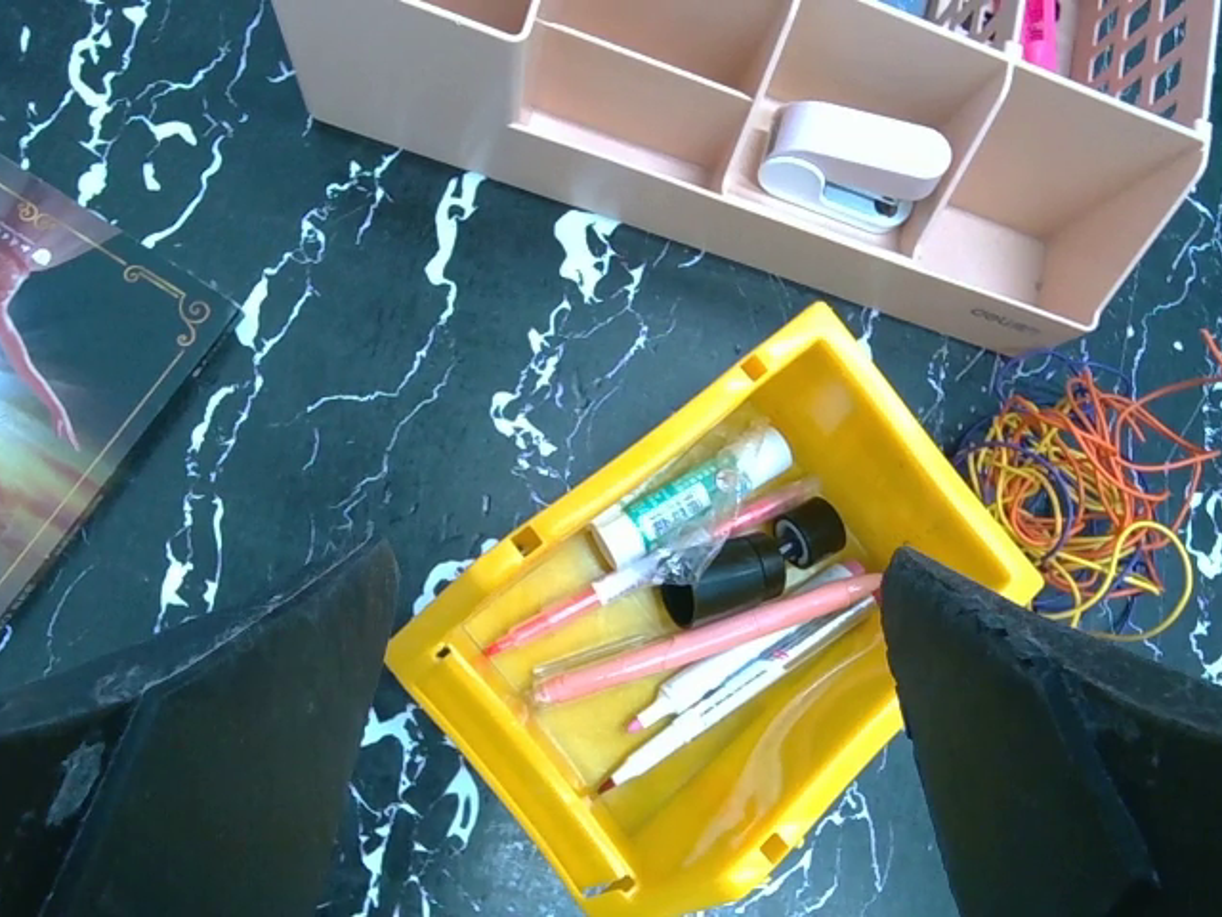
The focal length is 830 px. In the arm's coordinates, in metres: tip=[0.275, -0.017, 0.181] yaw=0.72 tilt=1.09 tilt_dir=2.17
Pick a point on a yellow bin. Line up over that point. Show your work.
Yellow bin: at (661, 849)
Where the gripper would land: (541, 599)
Gap right in the picture ≈ 0.040 m
Gap up in the picture ≈ -0.084 m
Picture right, in the arm's axes = (cos(yaw), sin(yaw)) = (cos(0.72), sin(0.72)) = (0.752, 0.659)
Picture up, in the arm's axes = (-sin(yaw), cos(yaw)) = (-0.659, 0.752)
Move = gap right · picture right + gap up · picture up = 0.040 · (0.752, 0.659) + (-0.084) · (-0.659, 0.752) = (0.085, -0.037) m
Goal = tip + move = (0.275, -0.017) + (0.085, -0.037) = (0.360, -0.054) m
Distance to move = √(0.085² + (-0.037)²) = 0.093 m
Lined up already (within 0.02 m)? 0.093 ≥ 0.02, so no
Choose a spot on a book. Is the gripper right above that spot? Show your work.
Book: at (31, 335)
Where the gripper would land: (541, 599)
Gap right in the picture ≈ -0.177 m
Gap up in the picture ≈ 0.088 m
Picture right, in the arm's axes = (cos(yaw), sin(yaw)) = (cos(0.72), sin(0.72)) = (0.752, 0.659)
Picture up, in the arm's axes = (-sin(yaw), cos(yaw)) = (-0.659, 0.752)
Move = gap right · picture right + gap up · picture up = -0.177 · (0.752, 0.659) + 0.088 · (-0.659, 0.752) = (-0.191, -0.050) m
Goal = tip + move = (0.275, -0.017) + (-0.191, -0.050) = (0.084, -0.067) m
Distance to move = √((-0.191)² + (-0.050)²) = 0.197 m
Lined up (within 0.02 m)? 0.197 ≥ 0.02, so no
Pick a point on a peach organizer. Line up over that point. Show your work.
Peach organizer: at (600, 100)
Where the gripper would land: (541, 599)
Gap right in the picture ≈ 0.015 m
Gap up in the picture ≈ 0.187 m
Picture right, in the arm's axes = (cos(yaw), sin(yaw)) = (cos(0.72), sin(0.72)) = (0.752, 0.659)
Picture up, in the arm's axes = (-sin(yaw), cos(yaw)) = (-0.659, 0.752)
Move = gap right · picture right + gap up · picture up = 0.015 · (0.752, 0.659) + 0.187 · (-0.659, 0.752) = (-0.112, 0.151) m
Goal = tip + move = (0.275, -0.017) + (-0.112, 0.151) = (0.163, 0.134) m
Distance to move = √((-0.112)² + 0.151²) = 0.188 m
Lined up already (within 0.02 m)? 0.188 ≥ 0.02, so no
